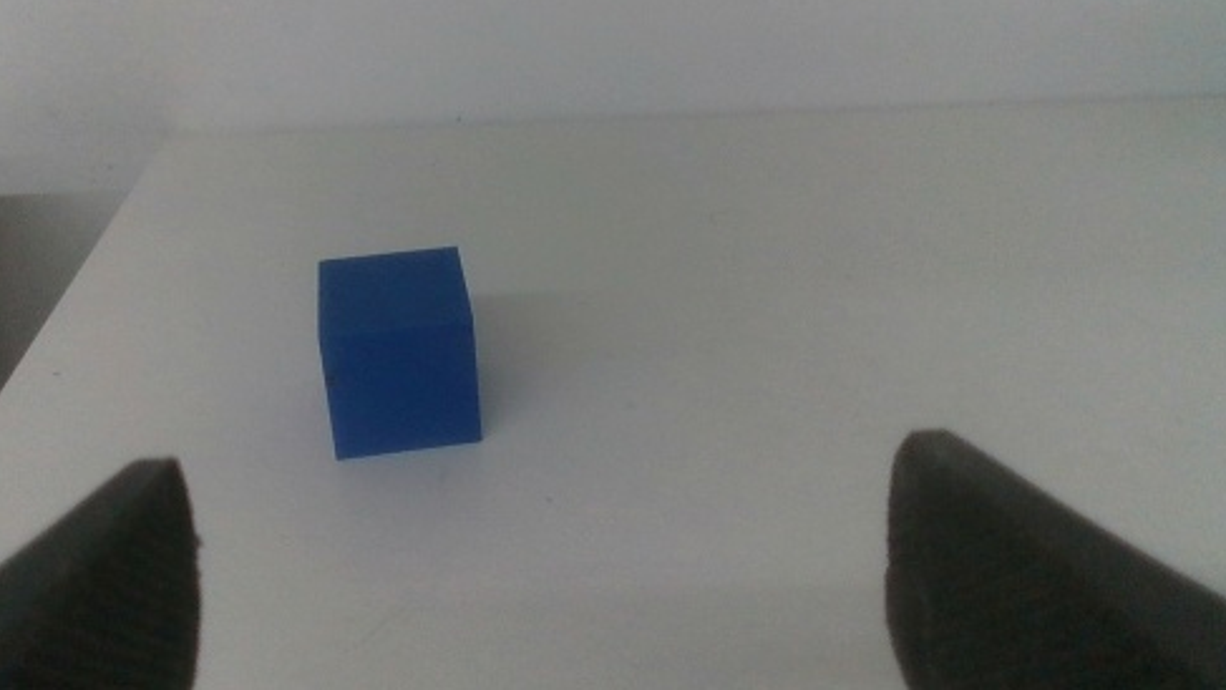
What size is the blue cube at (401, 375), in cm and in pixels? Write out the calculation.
Physical size ≈ 6.6 cm
Edge pixels: (388, 255), (409, 448)
Apparent size = √((409 − 388)² + (448 − 255)²) = 194 px
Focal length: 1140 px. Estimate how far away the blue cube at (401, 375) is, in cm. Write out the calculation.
Distance from the camera = focal length × physical size ÷ apparent size = 1140 × 6.6 ÷ 194 = 38.8 cm
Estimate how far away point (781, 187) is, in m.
0.56
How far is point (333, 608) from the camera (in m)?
0.33
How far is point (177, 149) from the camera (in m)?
0.64
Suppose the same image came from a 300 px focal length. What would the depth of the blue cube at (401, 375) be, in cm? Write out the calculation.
Distance from the camera = focal length × physical size ÷ apparent size = 300 × 6.6 ÷ 194 = 10.2 cm
